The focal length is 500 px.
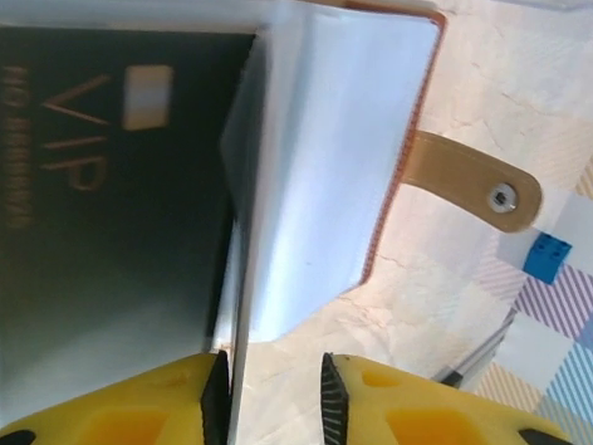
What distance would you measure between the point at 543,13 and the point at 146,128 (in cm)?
22.7

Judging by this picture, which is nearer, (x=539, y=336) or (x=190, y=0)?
(x=190, y=0)

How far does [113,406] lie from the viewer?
2.75 inches

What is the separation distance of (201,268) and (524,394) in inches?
28.29

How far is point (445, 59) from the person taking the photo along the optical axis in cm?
18.2

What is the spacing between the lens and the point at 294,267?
0.15 metres

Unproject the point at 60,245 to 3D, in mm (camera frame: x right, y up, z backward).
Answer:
(-40, -4, -82)

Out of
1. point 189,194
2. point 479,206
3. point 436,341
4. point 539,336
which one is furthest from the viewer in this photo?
point 539,336

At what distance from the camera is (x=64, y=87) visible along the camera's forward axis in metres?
0.07

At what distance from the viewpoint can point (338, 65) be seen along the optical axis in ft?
0.41

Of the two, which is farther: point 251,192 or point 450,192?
point 450,192

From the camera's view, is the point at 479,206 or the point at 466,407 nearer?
the point at 466,407

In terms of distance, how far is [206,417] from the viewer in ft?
0.25

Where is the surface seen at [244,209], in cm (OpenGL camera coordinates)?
(-1.3, 0.3, -11.9)

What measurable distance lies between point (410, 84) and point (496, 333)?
563 mm

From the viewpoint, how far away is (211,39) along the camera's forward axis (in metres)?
0.09

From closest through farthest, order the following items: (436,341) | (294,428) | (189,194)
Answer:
1. (189,194)
2. (294,428)
3. (436,341)

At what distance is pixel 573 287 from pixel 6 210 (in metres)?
0.71

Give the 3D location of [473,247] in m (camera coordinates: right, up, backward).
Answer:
(0.120, -0.016, -0.342)

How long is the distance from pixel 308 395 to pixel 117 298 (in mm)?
158

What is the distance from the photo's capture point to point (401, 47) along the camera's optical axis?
14.0 centimetres

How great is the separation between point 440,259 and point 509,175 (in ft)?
0.46

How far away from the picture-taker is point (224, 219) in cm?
11.4
